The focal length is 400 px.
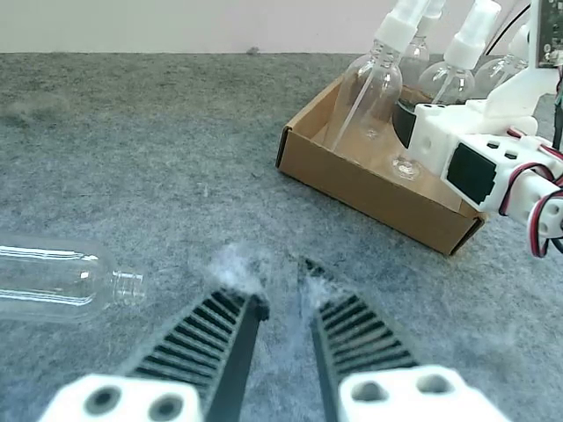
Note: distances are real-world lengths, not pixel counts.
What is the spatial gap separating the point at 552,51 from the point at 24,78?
1.293 feet

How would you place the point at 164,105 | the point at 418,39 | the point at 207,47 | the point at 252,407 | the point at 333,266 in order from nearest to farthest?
the point at 252,407, the point at 333,266, the point at 418,39, the point at 164,105, the point at 207,47

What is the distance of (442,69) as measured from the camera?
0.295 meters

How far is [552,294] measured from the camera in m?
0.281

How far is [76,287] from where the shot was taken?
0.217 m

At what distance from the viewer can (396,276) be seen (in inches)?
10.47

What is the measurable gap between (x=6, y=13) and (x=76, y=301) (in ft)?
0.986

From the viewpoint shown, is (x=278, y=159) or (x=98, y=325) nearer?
(x=98, y=325)

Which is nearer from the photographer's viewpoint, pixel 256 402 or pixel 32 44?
pixel 256 402

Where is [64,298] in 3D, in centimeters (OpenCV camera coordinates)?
(-11.6, 4.7, 21.2)

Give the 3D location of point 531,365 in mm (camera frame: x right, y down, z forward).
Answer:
(149, 93, 237)

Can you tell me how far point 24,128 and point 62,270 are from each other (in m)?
0.142

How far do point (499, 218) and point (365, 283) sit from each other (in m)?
0.153

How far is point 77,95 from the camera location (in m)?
0.343

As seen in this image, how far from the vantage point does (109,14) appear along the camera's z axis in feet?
1.273

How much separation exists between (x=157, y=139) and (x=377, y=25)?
0.344 meters

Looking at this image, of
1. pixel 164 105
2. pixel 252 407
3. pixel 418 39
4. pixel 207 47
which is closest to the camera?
pixel 252 407

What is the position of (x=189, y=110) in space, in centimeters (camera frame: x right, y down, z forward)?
(-8.4, -9.0, 35.9)

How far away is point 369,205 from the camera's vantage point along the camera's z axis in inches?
11.57

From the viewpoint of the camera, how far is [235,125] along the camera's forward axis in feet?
1.168

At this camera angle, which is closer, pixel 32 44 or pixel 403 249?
pixel 403 249

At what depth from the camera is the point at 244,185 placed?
0.302 m

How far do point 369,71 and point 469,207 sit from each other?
4.91 inches
